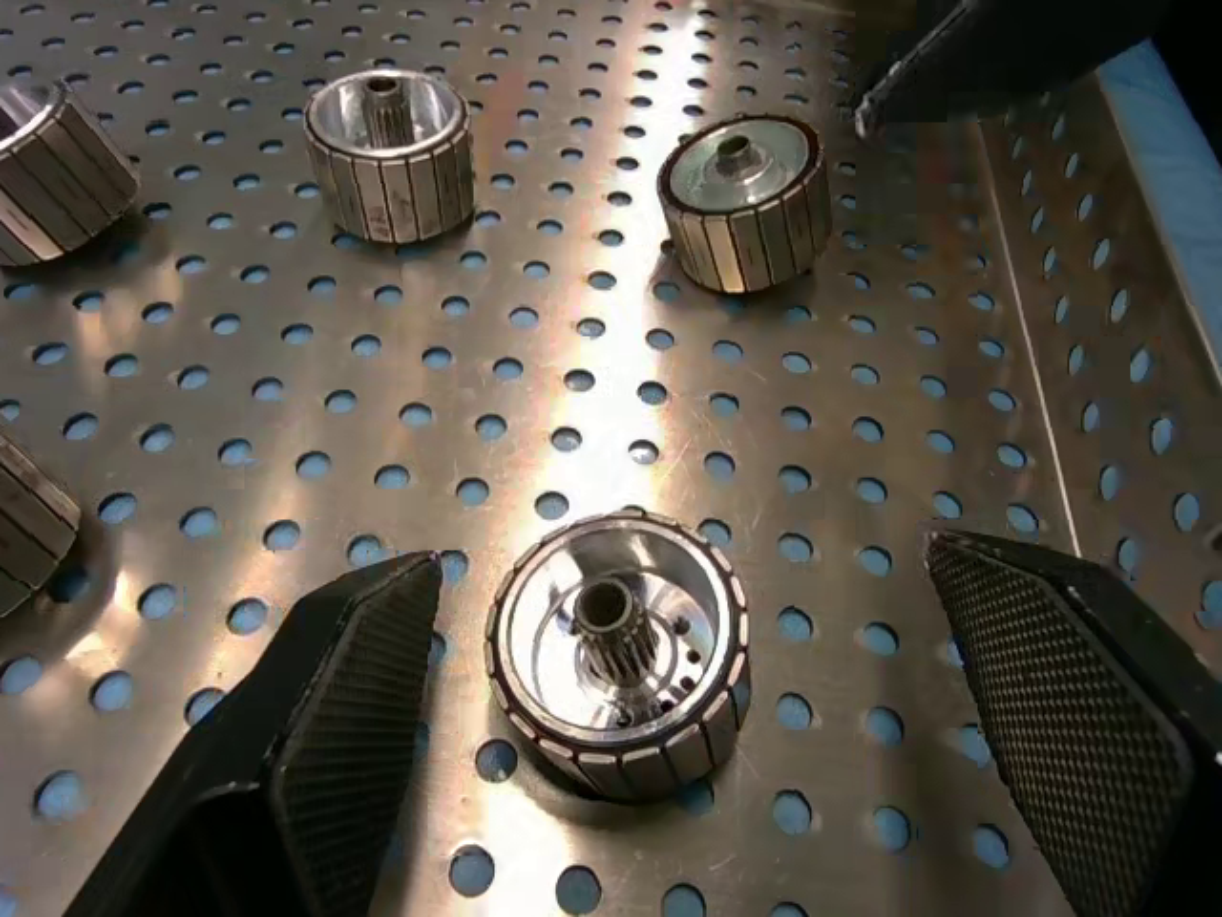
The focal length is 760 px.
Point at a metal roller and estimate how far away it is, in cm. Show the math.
Position in the image: (388, 132)
Edge pixels: (386, 69), (392, 241)
Size in pixels = sqrt((392 - 386)^2 + (241 - 69)^2) = 172 px
Physical size: about 3.6 cm
Depth = focal length * physical size / size in pixels = 760 * 3.6 / 172 = 15.9 cm
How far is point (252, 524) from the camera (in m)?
0.13
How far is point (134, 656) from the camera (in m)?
0.12
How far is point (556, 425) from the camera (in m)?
0.14
